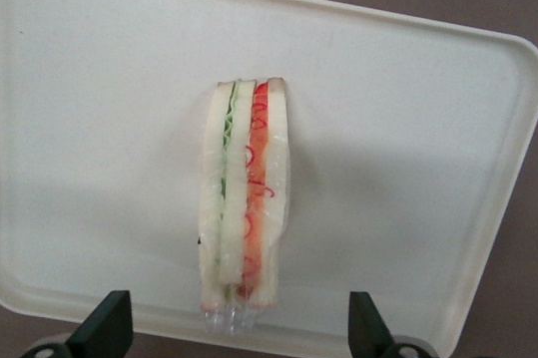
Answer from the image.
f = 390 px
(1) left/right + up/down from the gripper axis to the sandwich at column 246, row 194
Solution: The in-plane displacement from the gripper axis to the sandwich at column 246, row 194 amounts to 0.1 inches left and 1.3 inches up.
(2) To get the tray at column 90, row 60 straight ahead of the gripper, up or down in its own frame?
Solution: In the gripper's own frame, pointing straight at the tray at column 90, row 60 requires the gripper to move up.
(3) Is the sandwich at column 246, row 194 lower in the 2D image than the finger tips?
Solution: No.
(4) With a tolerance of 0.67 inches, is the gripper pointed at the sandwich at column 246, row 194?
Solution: no
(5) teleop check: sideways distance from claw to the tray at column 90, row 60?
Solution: The off-center distance of the tray at column 90, row 60 from the gripper centerline is 4.4 inches left.
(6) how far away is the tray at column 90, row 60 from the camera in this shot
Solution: From where the picture was taken, the tray at column 90, row 60 is about 10.4 inches away.
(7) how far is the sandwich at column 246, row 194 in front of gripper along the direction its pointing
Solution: To be level with the sandwich at column 246, row 194, the gripper must still advance 2.0 inches.
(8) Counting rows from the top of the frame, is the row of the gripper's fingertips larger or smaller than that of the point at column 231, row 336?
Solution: The row number is smaller for the gripper's fingertips.
